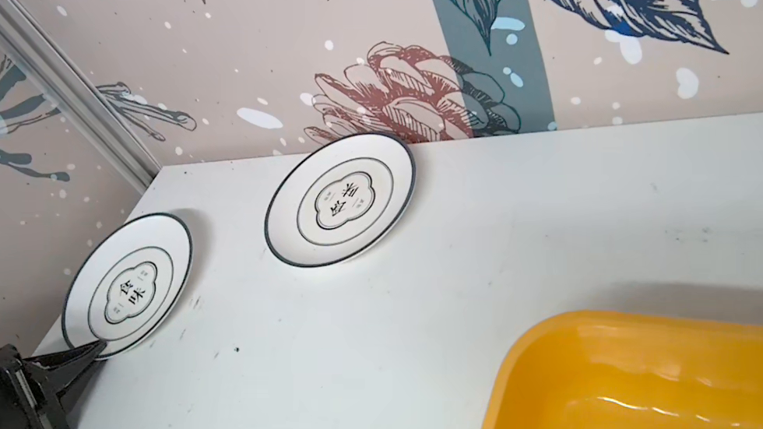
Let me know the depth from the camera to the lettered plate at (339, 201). Its depth is about 579 millimetres.
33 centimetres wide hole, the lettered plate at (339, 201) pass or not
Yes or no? yes
